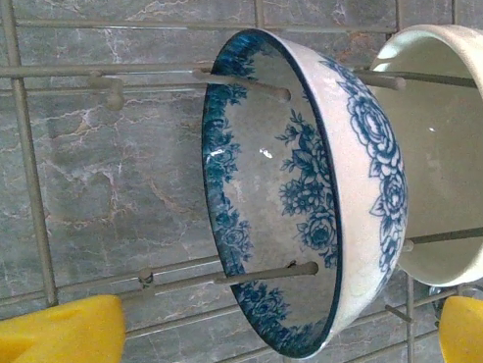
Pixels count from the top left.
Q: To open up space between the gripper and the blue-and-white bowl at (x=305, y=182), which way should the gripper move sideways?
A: left
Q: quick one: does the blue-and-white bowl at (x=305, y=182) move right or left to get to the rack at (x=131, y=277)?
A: left
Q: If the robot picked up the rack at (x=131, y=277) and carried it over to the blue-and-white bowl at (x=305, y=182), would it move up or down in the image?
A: up
